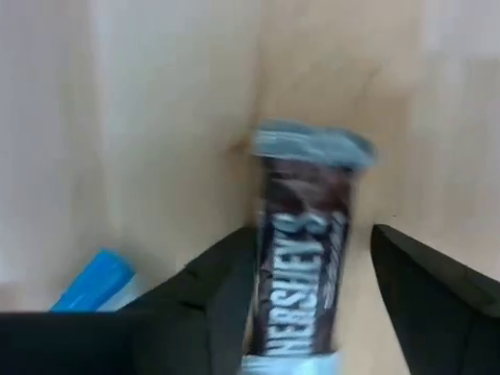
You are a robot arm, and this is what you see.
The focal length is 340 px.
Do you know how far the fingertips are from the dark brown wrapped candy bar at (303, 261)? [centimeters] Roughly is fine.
2
